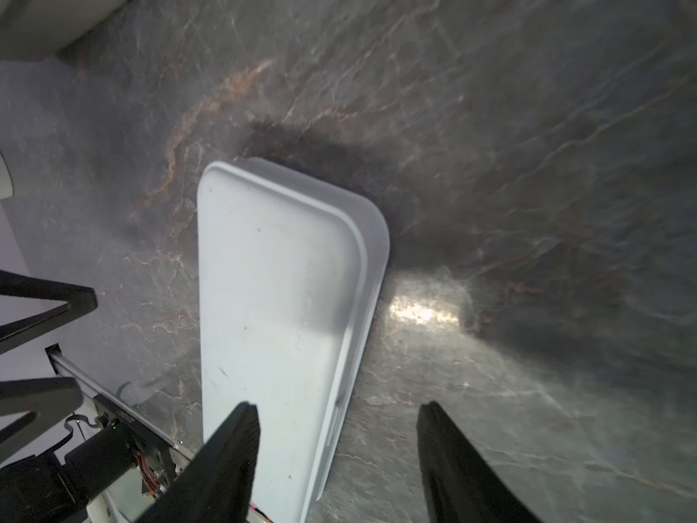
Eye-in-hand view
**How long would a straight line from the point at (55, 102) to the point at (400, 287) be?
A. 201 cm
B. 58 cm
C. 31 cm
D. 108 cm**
C. 31 cm

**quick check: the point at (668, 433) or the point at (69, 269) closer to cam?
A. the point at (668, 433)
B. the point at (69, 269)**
A. the point at (668, 433)

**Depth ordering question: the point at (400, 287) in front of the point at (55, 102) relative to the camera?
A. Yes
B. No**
A. Yes

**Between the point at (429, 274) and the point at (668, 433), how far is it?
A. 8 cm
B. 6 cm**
A. 8 cm

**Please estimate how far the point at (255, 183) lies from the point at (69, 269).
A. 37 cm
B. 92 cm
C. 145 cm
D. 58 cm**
A. 37 cm

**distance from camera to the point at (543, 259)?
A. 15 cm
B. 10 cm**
B. 10 cm

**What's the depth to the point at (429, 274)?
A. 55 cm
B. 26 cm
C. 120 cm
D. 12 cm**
D. 12 cm

